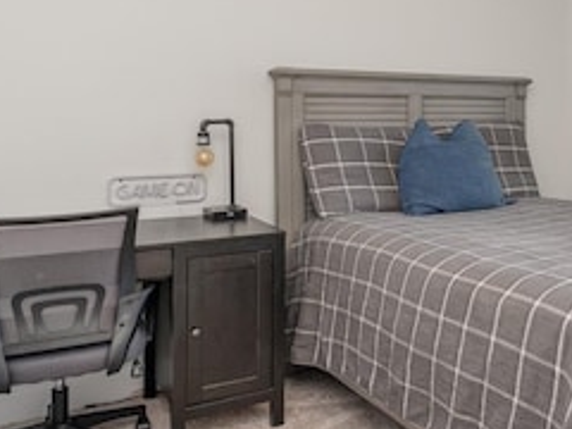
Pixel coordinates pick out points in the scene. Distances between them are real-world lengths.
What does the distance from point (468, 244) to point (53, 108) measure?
172 centimetres

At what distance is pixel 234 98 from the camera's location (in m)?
3.29

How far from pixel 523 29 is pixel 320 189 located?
1.68 metres

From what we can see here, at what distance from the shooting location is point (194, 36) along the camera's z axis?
3188 mm

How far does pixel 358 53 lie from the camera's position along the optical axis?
138 inches

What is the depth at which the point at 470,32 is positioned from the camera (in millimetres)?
3732

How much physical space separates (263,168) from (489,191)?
3.48ft

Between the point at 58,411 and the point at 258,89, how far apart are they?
1.48 metres

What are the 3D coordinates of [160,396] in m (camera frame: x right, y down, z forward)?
(-0.47, 0.73, 3.25)

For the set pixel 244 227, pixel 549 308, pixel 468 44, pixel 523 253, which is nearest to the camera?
pixel 549 308

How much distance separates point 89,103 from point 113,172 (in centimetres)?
30

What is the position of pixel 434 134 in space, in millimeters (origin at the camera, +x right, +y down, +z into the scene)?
(734, -389, 3385)

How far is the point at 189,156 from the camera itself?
10.6ft

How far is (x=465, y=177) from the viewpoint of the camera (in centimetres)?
315

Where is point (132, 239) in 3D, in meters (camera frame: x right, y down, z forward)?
(-0.46, 0.06, 2.47)

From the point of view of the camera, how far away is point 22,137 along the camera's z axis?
3.00m

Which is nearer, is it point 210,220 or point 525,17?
point 210,220

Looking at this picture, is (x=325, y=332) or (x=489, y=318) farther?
(x=325, y=332)

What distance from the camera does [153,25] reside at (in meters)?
3.12

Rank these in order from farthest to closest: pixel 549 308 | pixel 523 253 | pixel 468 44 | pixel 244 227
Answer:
pixel 468 44, pixel 244 227, pixel 523 253, pixel 549 308

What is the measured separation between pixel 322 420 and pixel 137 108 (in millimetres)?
1480

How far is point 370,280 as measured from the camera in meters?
2.65

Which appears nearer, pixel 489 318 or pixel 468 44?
pixel 489 318
